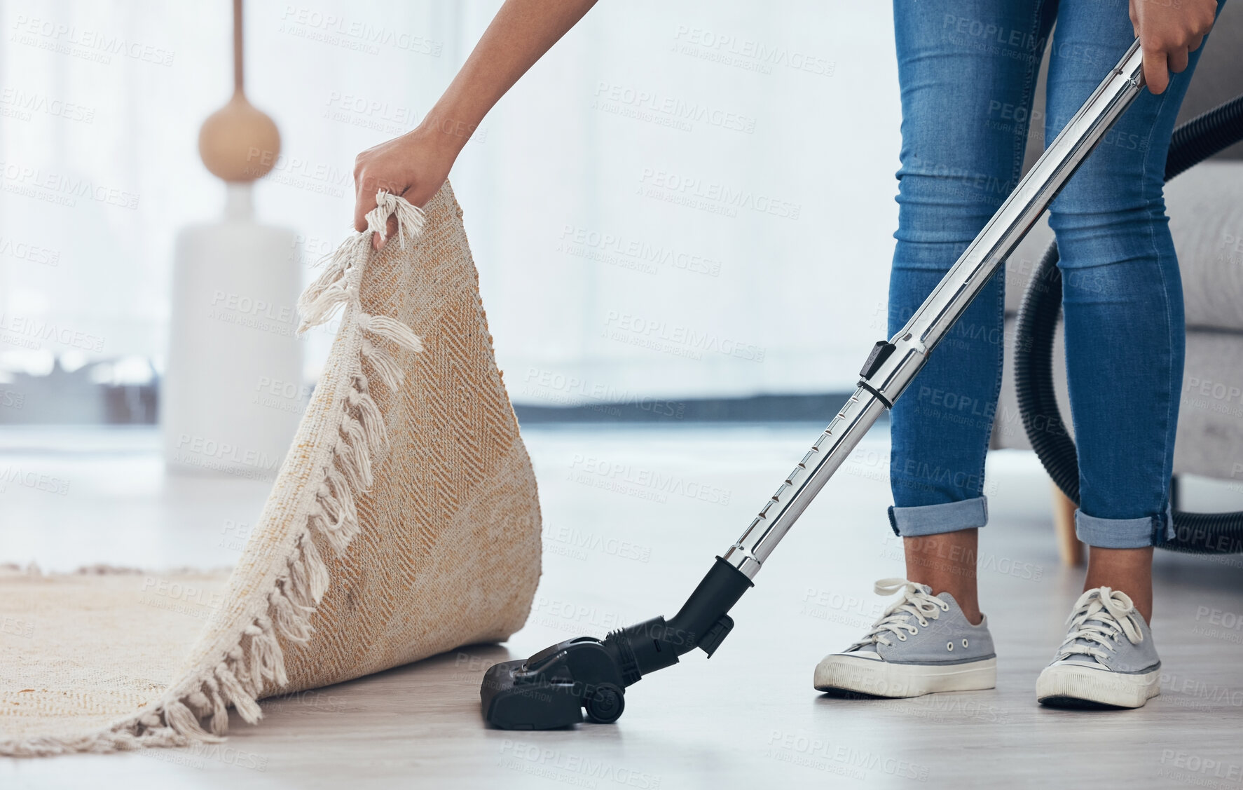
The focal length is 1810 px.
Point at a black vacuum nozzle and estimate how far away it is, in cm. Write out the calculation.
Pixel: (608, 662)
Edge pixels: (483, 717), (750, 587)
Span in pixels = sqrt((750 - 483)^2 + (717 - 587)^2) = 297 px
True span ≈ 31.9 cm
Distance = focal length * true span / span in pixels = 1810 * 31.9 / 297 = 194.4 cm
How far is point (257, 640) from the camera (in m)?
1.888
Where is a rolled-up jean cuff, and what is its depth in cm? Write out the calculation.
Pixel: (939, 518)
Edge pixels: (889, 524), (987, 510)
Span in pixels = sqrt((987 - 889)^2 + (524 - 510)^2) = 99 px
True span ≈ 11.9 cm
Distance = focal length * true span / span in pixels = 1810 * 11.9 / 99 = 217.6 cm
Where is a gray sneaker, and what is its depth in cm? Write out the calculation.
Pixel: (914, 650)
Edge pixels: (815, 667), (991, 636)
Span in pixels = sqrt((991 - 815)^2 + (667 - 636)^2) = 179 px
True span ≈ 20.9 cm
Distance = focal length * true span / span in pixels = 1810 * 20.9 / 179 = 211.3 cm
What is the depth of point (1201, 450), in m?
2.986
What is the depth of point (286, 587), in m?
1.916
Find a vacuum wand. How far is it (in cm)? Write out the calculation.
Pixel: (878, 390)
Edge pixels: (549, 728), (1141, 56)
Span in pixels = sqrt((1141 - 549)^2 + (728 - 56)^2) = 896 px
True span ≈ 97.8 cm
Distance = focal length * true span / span in pixels = 1810 * 97.8 / 896 = 197.6 cm
